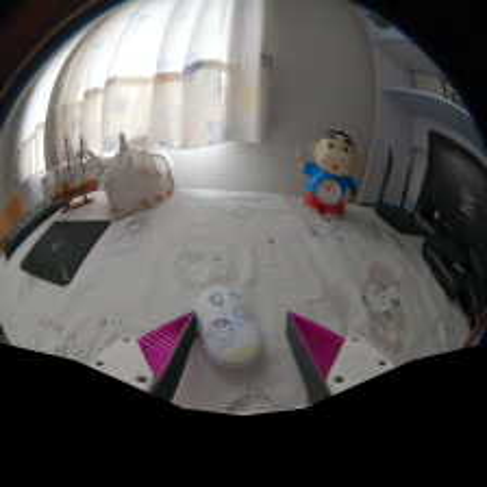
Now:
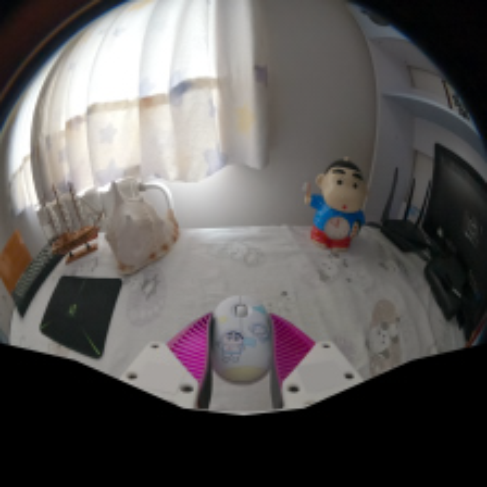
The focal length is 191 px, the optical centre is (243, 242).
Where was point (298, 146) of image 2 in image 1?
[298, 129]
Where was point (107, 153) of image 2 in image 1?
[118, 122]
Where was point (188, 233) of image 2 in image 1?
[183, 191]
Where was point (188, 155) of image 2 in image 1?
[192, 123]
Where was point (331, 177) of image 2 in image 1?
[323, 142]
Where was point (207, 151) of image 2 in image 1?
[211, 121]
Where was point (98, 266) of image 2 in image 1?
[91, 212]
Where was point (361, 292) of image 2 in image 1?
[355, 252]
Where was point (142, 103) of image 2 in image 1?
[157, 78]
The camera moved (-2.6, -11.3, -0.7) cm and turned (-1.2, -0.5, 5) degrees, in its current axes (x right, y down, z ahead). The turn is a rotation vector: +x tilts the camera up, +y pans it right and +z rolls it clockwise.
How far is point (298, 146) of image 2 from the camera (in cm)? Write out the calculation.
In image 1: (298, 129)
Lens distortion: too large to triangulate
Estimated depth ≈ 61.2 cm
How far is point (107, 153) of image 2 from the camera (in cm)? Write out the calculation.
In image 1: (118, 122)
Lens distortion: too large to triangulate
Estimated depth ≈ 51.7 cm
